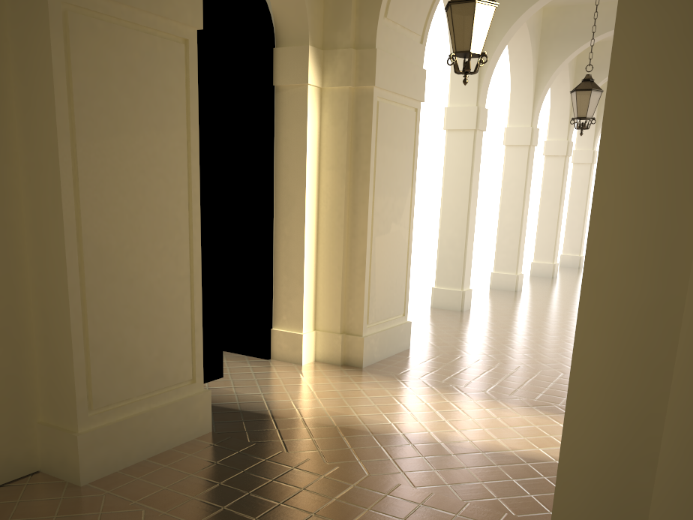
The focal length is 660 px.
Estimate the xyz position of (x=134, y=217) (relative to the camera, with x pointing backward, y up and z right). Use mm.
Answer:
(-5369, 329, -1685)

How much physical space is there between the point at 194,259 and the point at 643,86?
4121 mm

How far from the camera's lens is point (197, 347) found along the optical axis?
6.07m

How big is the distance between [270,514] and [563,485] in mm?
2353

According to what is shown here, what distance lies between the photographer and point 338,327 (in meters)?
8.90

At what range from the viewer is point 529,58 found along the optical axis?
16.1 metres

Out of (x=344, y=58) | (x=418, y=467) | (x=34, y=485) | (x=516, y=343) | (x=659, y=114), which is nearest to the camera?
(x=659, y=114)

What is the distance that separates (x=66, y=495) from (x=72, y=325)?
1.29 meters

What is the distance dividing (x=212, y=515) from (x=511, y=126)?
46.4ft

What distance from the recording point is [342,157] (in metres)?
8.69

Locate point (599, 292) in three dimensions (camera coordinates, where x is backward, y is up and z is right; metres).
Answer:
(-2.96, -0.15, 1.14)

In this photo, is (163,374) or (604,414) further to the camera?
(163,374)

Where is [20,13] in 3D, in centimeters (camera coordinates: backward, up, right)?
(-483, 165, -222)

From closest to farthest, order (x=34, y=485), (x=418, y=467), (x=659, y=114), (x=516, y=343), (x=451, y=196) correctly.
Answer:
(x=659, y=114)
(x=34, y=485)
(x=418, y=467)
(x=516, y=343)
(x=451, y=196)

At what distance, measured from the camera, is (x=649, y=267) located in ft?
9.36

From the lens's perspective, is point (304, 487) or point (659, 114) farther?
point (304, 487)

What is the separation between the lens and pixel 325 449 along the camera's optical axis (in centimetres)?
589

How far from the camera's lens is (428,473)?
5.43m

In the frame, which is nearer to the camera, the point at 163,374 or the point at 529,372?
the point at 163,374

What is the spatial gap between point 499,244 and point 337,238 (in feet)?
30.1

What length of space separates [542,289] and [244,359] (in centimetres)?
1076

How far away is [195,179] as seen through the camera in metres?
5.93

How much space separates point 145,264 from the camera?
549 cm
